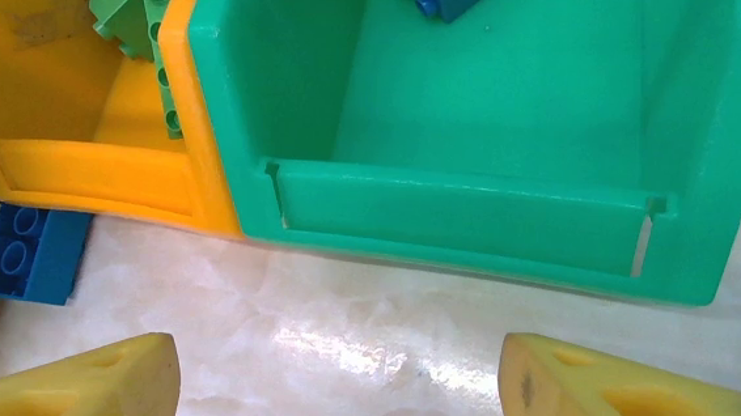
Pulling the orange-yellow bin seen at (88,179) toward the side edge of the photo it's farthest from: left or right? Right.
Suppose the orange-yellow bin seen at (88,179) and a cup placed at the exact middle of the image trade positions. Which way does the cup travel, right or left? Left.
